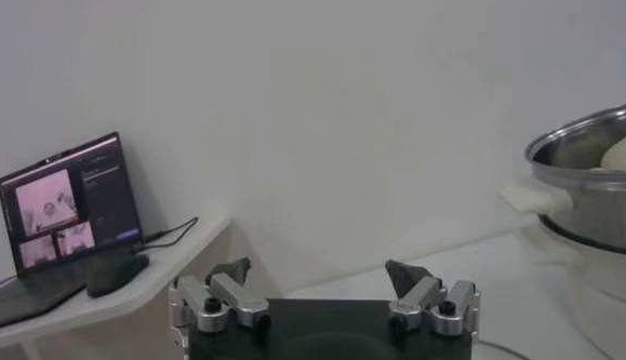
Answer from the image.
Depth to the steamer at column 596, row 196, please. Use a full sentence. Looking through the camera, the steamer at column 596, row 196 is about 12 inches away.
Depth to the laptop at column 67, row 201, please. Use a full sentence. Looking through the camera, the laptop at column 67, row 201 is about 31 inches away.
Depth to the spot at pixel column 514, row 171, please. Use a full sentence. Looking through the camera, the spot at pixel column 514, row 171 is about 26 inches away.
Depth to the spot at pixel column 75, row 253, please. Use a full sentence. Looking through the camera, the spot at pixel column 75, row 253 is about 31 inches away.
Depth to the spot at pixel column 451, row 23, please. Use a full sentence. Looking through the camera, the spot at pixel column 451, row 23 is about 25 inches away.
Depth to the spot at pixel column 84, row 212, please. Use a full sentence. Looking through the camera, the spot at pixel column 84, row 212 is about 30 inches away.
